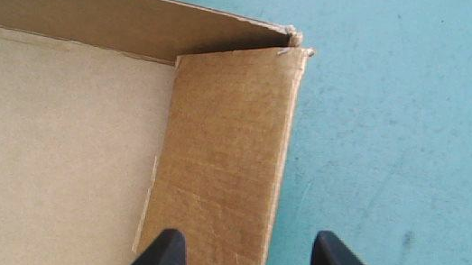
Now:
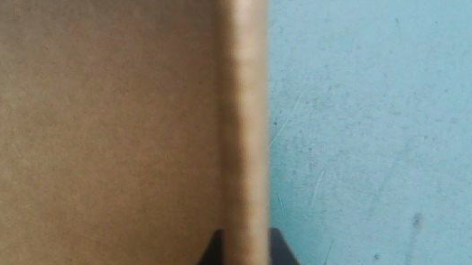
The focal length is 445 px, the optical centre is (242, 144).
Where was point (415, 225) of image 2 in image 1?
[406, 244]
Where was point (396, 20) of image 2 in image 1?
[399, 16]
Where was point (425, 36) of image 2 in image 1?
[429, 36]
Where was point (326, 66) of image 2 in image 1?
[318, 66]
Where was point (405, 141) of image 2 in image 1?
[400, 152]
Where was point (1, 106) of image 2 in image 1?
out of view
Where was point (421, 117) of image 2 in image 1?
[419, 127]
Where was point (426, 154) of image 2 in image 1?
[422, 168]
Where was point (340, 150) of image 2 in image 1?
[330, 160]
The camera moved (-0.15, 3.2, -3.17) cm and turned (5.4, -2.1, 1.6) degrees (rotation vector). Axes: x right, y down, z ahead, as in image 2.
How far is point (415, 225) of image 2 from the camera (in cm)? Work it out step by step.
In image 1: (406, 244)
Lens distortion: small
With the camera's turn undone = (406, 244) rotated by (-5.4, 2.1, -1.6) degrees = (433, 286)
Parallax in y = 286 - 225 = 61 px
Pixels from centre = 286 - 144 = 142 px
Depth = (focal length * move down - pixels from centre * move ahead) / parallax = (445 * 3.2 - 142 * (-3.17)) / 61 = (1424 - (-450.14)) / 61 = 1874.14 / 61 = 30.7 cm
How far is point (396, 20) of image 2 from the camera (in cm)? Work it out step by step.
In image 1: (399, 16)
Lens distortion: small
With the camera's turn undone = (399, 16) rotated by (-5.4, 2.1, -1.6) degrees = (411, 54)
Parallax in y = 54 - 20 = 34 px
Pixels from centre = 54 - 144 = -90 px
Depth = (focal length * move down - pixels from centre * move ahead) / parallax = (445 * 3.2 - (-90) * (-3.17)) / 34 = (1424 - 285.3) / 34 = 1138.7 / 34 = 33.5 cm
